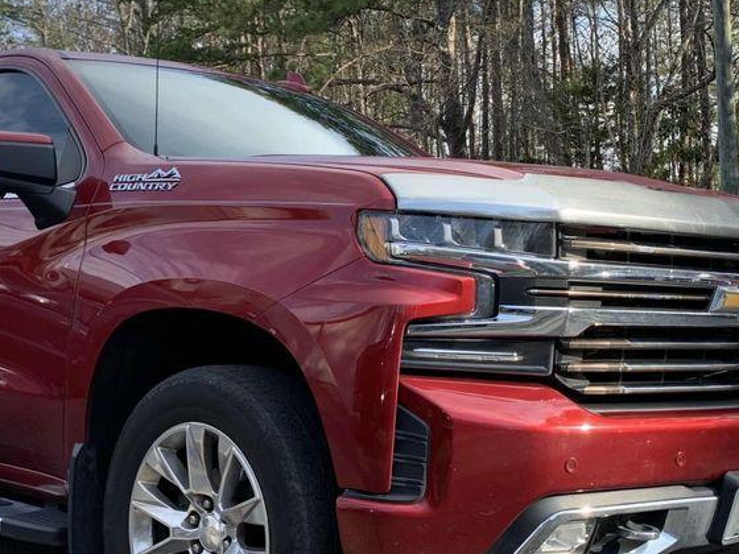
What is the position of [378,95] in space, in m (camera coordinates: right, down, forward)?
(0.17, -3.81, 24.13)

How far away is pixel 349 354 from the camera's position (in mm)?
2686

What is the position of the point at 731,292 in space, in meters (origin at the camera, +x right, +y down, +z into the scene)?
(0.97, 0.04, 3.17)

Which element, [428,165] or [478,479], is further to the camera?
[428,165]

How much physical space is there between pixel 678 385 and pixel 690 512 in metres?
0.33

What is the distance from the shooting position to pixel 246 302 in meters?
2.91

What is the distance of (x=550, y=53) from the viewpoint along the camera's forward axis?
25.5 metres

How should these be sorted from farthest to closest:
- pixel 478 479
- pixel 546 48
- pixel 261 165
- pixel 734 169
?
pixel 546 48 → pixel 734 169 → pixel 261 165 → pixel 478 479

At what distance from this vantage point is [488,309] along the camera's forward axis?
2699 mm

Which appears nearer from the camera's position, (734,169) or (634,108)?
(734,169)

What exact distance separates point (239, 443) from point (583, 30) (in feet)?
75.4

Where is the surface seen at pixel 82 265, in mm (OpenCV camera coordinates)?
(-870, -34, 3403)

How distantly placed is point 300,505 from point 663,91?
67.7ft

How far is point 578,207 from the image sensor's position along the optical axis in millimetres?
2825

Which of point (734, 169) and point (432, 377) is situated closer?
point (432, 377)

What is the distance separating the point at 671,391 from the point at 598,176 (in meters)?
0.68

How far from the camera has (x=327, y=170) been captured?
2909 millimetres

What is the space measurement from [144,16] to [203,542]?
28.7 metres

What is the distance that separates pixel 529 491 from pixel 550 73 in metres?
21.9

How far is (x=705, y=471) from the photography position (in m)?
2.95

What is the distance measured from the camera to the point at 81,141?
12.0ft

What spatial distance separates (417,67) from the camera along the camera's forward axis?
2336cm

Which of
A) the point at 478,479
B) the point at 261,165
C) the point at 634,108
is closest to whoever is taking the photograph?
the point at 478,479
